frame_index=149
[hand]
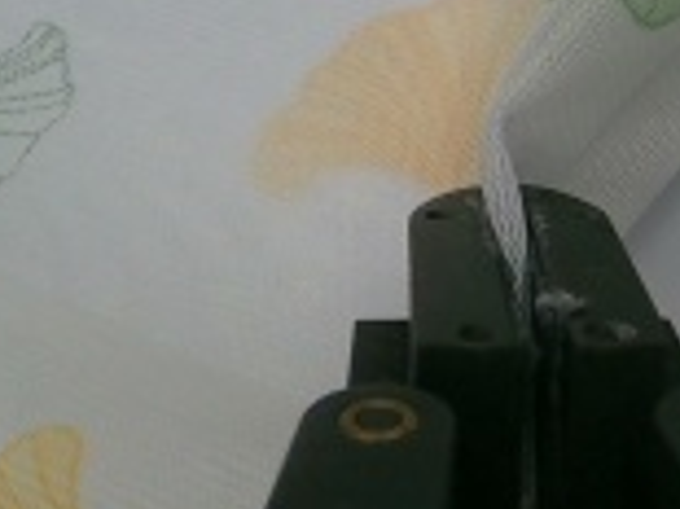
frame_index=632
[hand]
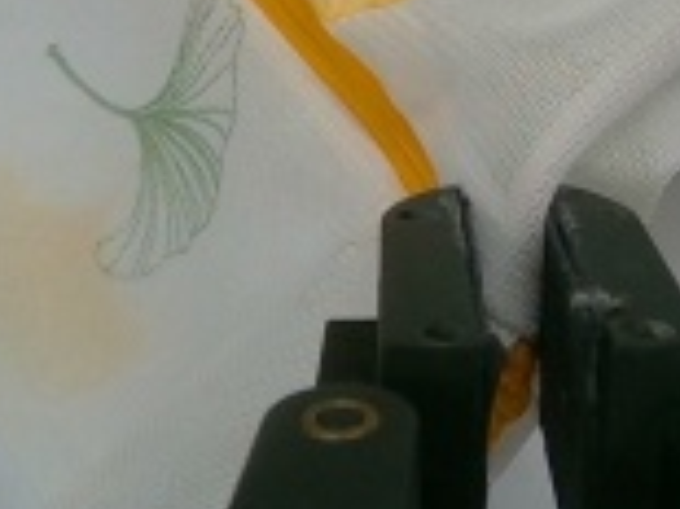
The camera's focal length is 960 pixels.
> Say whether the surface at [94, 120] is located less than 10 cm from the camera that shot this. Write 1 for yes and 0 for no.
0
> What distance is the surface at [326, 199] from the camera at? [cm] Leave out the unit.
17.0
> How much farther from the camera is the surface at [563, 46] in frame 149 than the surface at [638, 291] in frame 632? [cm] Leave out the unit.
4.6
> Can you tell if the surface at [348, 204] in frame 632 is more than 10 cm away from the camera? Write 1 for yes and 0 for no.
1
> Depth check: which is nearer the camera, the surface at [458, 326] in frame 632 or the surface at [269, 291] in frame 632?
surface at [458, 326] in frame 632
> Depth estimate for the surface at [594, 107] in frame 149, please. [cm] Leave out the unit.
13.1
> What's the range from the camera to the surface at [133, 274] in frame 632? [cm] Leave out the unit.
18.9
